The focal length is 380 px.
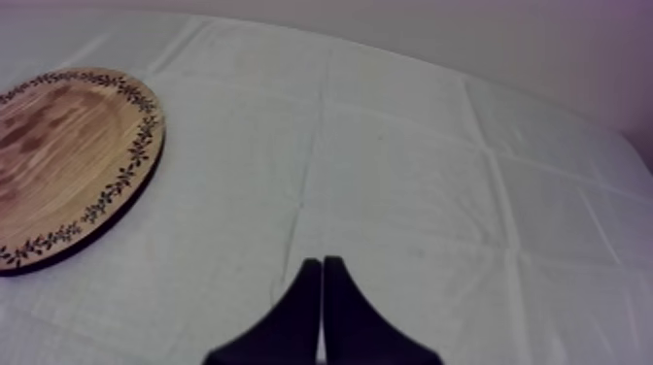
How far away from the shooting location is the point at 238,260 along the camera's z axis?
0.287 meters

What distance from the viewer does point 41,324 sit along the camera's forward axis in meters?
0.203

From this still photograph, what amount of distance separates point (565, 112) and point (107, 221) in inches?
29.48

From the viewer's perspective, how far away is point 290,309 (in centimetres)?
8.2

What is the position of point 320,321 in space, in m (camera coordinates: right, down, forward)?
(-0.004, 0.034, 0.088)

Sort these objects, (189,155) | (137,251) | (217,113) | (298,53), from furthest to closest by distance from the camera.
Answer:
1. (298,53)
2. (217,113)
3. (189,155)
4. (137,251)

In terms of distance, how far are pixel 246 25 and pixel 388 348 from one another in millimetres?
604

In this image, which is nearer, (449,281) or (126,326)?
(126,326)

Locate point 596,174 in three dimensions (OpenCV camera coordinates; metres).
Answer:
(0.420, -0.016, 0.510)

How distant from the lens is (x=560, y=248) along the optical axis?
379 millimetres

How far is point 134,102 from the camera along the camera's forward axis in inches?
14.77

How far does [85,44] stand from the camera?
45.2 centimetres

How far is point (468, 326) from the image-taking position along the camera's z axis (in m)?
0.291

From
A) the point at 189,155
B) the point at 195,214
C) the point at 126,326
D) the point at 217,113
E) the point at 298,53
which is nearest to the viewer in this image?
the point at 126,326

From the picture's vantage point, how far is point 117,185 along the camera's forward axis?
0.296 metres

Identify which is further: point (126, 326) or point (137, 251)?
point (137, 251)

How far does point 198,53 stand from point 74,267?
350 mm

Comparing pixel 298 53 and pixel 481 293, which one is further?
pixel 298 53

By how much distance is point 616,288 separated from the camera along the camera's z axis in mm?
354

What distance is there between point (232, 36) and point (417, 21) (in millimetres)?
297

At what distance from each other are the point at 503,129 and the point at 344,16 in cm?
30.9

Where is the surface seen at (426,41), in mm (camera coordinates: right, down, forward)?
(149, -240, 591)

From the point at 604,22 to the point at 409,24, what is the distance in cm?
37.8
